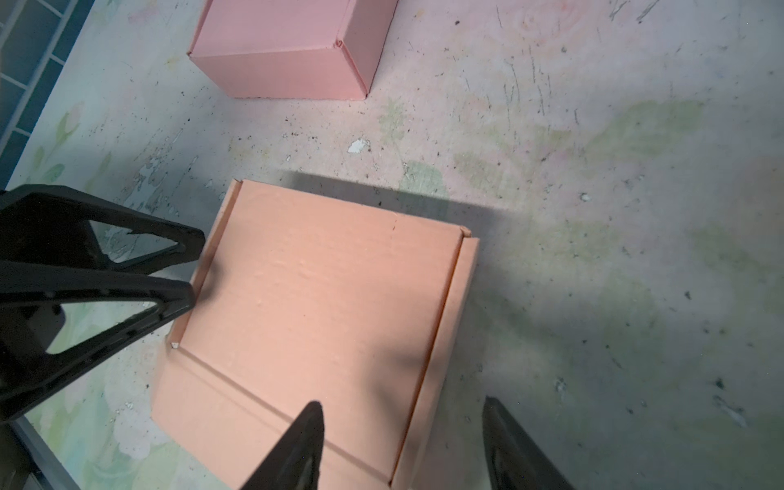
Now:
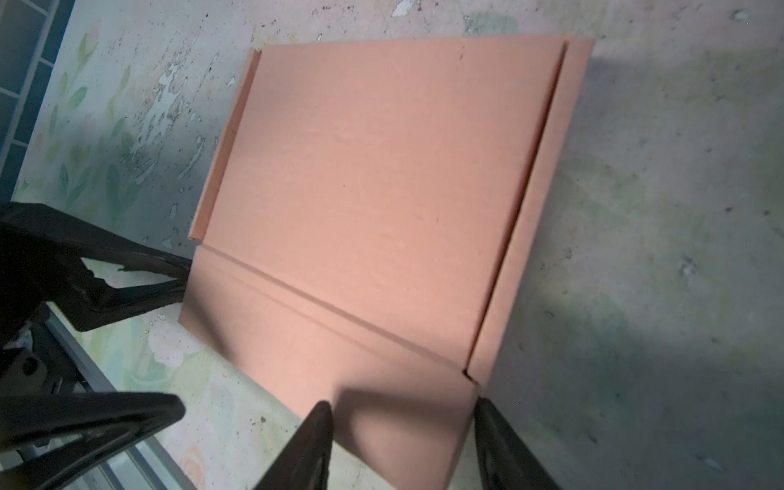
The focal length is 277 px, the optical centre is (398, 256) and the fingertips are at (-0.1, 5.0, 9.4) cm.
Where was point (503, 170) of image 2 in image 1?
[419, 324]
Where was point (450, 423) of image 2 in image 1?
out of view
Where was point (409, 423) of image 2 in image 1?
out of view
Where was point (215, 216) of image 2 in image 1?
[192, 323]
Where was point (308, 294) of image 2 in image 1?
[271, 405]
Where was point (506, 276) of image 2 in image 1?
[419, 409]
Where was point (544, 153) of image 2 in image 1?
[446, 317]
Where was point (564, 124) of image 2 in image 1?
[459, 297]
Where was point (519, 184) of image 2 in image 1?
[429, 336]
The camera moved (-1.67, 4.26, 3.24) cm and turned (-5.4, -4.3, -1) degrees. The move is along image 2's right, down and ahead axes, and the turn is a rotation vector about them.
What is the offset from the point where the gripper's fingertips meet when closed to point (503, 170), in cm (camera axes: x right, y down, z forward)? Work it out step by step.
In image 1: (419, 324)
Lens distortion: small, but non-square pixels can throw off triangulation
Depth ~ 8.5 cm
Right of the camera = (x - centre x) * depth / focal length = (503 - 398) * 8.5 / 277 = 3.2 cm
Down from the camera = (y - centre y) * depth / focal length = (170 - 256) * 8.5 / 277 = -2.6 cm
From the fingertips = (right, down, depth) - fingertips = (3.2, -2.6, 8.5) - (-0.1, 5.0, 9.4) = (3.3, -7.6, -0.9) cm
If I closed now, would that point be between the fingertips? no
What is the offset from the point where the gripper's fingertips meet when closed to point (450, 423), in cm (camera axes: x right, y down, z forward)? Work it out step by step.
In image 1: out of view, so can't triangulate
Depth ~ 8.3 cm
Right of the camera ~ 1.6 cm
Down from the camera ~ 4.7 cm
From the fingertips = (right, down, depth) - fingertips = (1.6, 4.7, 8.3) - (-0.1, 5.0, 9.4) = (1.7, -0.3, -1.1) cm
If I closed now, would that point be between the fingertips? yes
